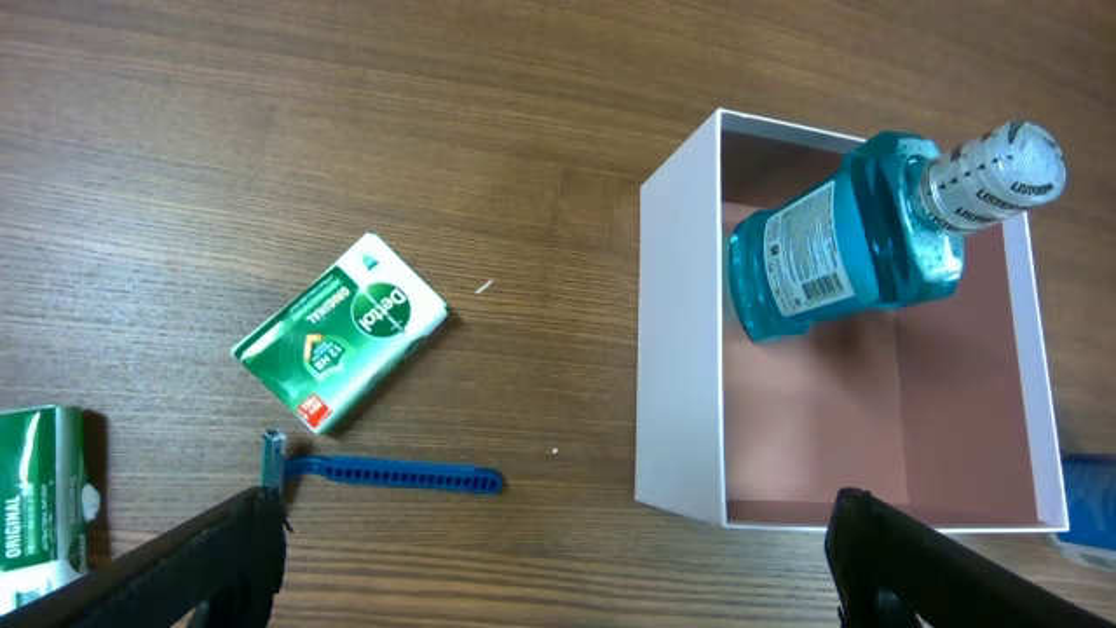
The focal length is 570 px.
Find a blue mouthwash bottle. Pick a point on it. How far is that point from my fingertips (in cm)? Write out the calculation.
Where the fingertips would meet: pixel (552, 516), depth ~ 9.5 cm
Blue mouthwash bottle: pixel (843, 253), depth ~ 26.0 cm
Forward = object depth - fingertip depth = 26.0 - 9.5 = 16.5 cm
Right of the fingertips ~ 13.3 cm
Down from the fingertips ~ -6.2 cm
Total distance = sqrt(forward**2 + right**2 + down**2) = sqrt(16.5**2 + 13.3**2 + (-6.2)**2) = 22.1 cm
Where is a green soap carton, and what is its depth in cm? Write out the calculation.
Location: (335, 341)
Edge pixels: (275, 394), (407, 267)
Size in the image = sqrt((407 - 275)**2 + (394 - 267)**2) = 183 px
True size ~ 8.4 cm
Distance = focal length * true size / size in the image = 570 * 8.4 / 183 = 26.2 cm
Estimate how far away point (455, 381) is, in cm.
30.3
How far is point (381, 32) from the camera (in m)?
0.333
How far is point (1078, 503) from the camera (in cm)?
35.6
